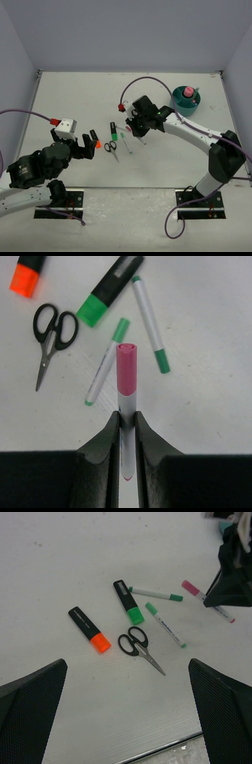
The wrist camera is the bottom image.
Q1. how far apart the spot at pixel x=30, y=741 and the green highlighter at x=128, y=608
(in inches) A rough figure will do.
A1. 13 in.

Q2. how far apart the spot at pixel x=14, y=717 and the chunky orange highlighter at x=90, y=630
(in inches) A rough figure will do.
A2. 12 in.

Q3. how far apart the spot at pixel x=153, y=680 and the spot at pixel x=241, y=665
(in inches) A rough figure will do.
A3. 8 in.

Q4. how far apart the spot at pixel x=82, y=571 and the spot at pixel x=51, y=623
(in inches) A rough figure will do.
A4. 5 in.

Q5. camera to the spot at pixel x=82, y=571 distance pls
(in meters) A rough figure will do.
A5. 0.45 m.

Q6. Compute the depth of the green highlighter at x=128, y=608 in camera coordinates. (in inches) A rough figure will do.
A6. 16 in.

